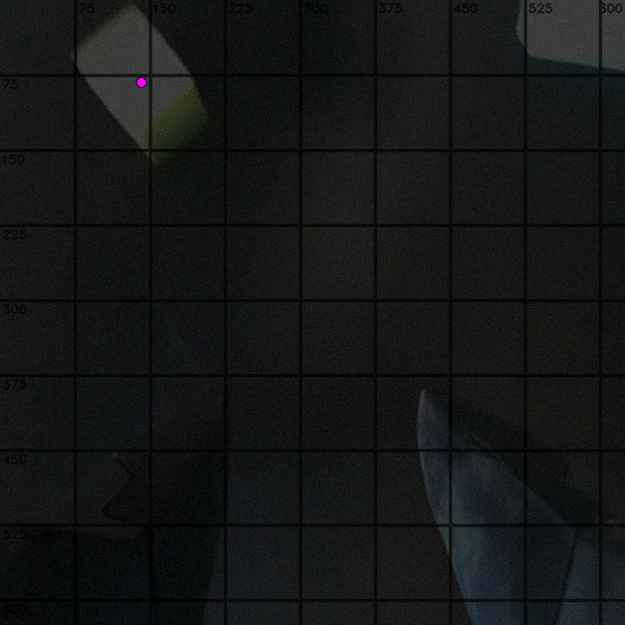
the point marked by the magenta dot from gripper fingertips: 14.8cm
